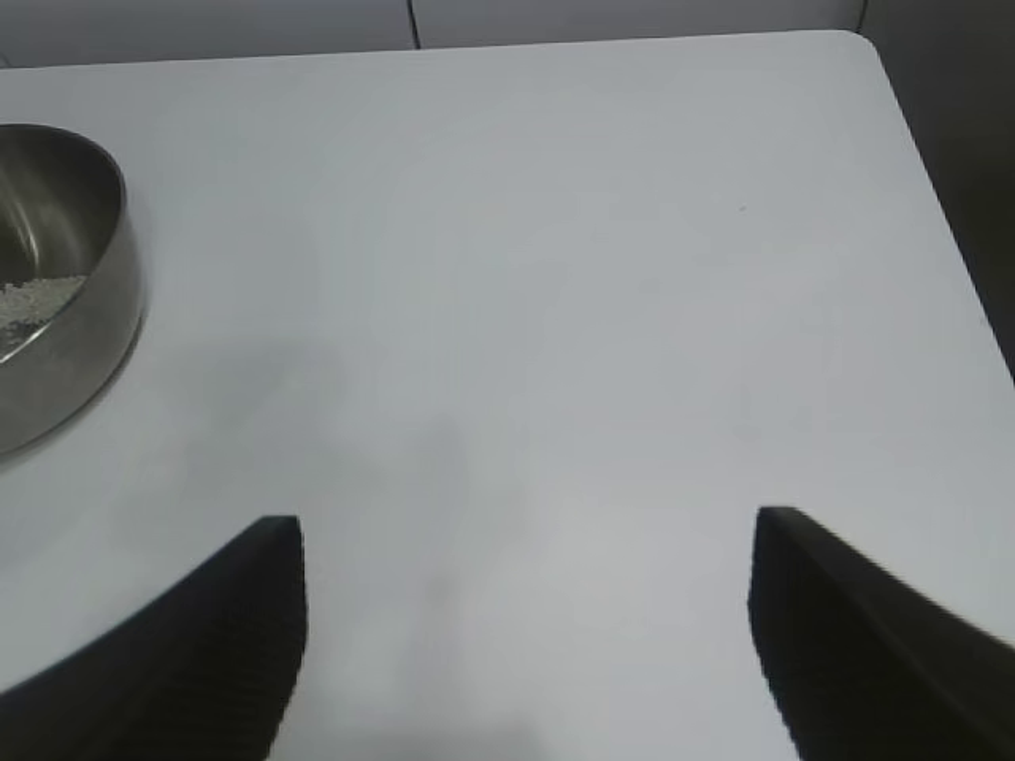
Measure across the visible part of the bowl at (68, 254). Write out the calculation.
True span ≈ 15.6 cm
Opposite edges: (71, 133), (71, 416)
Span in the image = 416 − 133 = 283 px
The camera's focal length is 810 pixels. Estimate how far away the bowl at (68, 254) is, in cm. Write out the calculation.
Depth = focal length × true span / span in the image = 810 × 15.6 / 283 = 44.7 cm
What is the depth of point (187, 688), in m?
0.083
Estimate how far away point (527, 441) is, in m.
0.392
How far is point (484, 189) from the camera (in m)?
0.507
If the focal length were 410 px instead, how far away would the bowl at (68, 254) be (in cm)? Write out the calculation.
Depth = focal length × true span / span in the image = 410 × 15.6 / 283 = 22.6 cm
